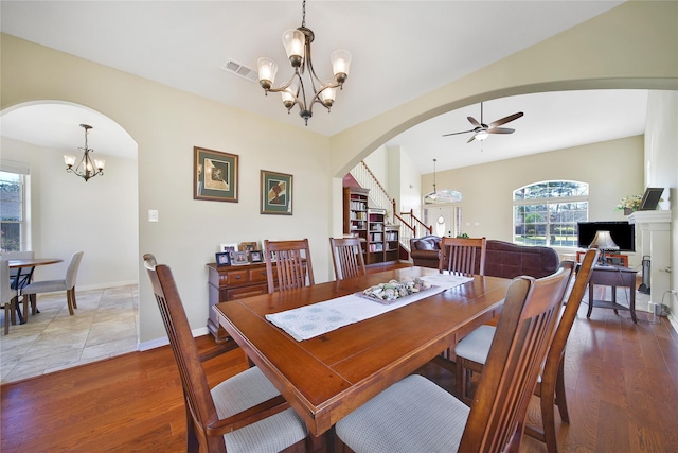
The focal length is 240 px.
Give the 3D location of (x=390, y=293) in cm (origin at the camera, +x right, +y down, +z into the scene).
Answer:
(30, 38, 140)

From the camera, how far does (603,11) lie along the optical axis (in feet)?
5.58

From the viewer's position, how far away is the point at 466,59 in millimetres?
2158

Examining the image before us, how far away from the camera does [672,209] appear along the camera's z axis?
9.58 ft

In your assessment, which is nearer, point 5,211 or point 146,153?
point 146,153

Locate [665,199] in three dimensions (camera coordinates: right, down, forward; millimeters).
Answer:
(4221, -342, 3135)

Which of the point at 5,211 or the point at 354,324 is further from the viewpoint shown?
the point at 5,211

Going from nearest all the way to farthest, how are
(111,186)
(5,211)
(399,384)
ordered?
(399,384), (5,211), (111,186)

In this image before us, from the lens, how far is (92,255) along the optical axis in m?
4.62

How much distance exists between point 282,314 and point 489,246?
14.0 ft

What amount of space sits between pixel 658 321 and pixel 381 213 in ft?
17.2

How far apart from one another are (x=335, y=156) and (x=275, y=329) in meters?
3.15

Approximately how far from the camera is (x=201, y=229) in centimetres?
273

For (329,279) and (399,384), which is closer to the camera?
(399,384)

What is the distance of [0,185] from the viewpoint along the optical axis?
3814 millimetres

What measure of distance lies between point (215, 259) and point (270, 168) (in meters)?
1.35

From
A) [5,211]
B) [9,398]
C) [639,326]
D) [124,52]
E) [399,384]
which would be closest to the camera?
[399,384]

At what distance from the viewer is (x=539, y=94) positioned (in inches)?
183

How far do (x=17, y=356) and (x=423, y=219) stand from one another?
9.69m

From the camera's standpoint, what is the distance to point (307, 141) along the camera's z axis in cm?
365

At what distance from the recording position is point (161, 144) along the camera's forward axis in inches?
98.0

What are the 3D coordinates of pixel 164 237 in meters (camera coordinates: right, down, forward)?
(-1.80, 0.11, 2.50)

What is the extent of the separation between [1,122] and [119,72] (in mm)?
2986
